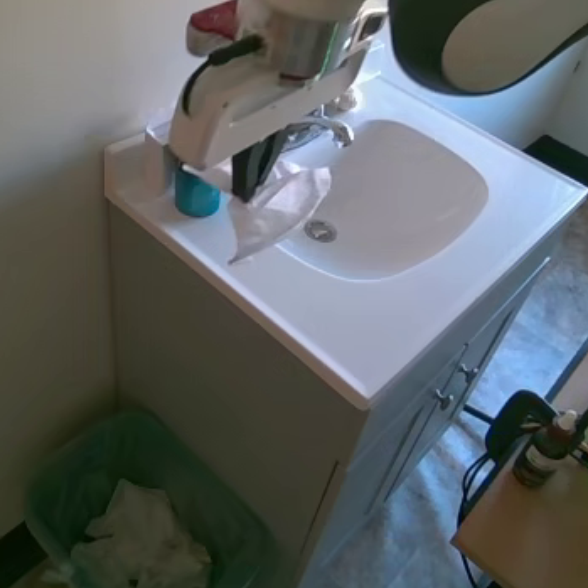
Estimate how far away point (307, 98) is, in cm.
56.3
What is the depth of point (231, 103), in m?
0.476
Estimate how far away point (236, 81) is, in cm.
46.8
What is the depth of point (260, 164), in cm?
60.0
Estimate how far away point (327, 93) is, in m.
0.586
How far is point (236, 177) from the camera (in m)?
0.626
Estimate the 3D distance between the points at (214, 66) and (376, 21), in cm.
15.3
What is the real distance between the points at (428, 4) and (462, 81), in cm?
5.1
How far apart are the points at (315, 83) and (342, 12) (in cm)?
10.4
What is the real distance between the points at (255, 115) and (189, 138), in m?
0.058
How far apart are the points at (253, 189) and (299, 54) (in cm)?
18.0
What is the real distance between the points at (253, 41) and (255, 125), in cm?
7.3
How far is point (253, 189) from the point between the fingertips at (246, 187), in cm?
1.6
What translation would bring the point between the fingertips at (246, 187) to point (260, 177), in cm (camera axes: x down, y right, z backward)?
-0.8, 1.4, 2.1
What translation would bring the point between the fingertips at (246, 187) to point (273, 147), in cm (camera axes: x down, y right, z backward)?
-3.3, 2.6, 4.5
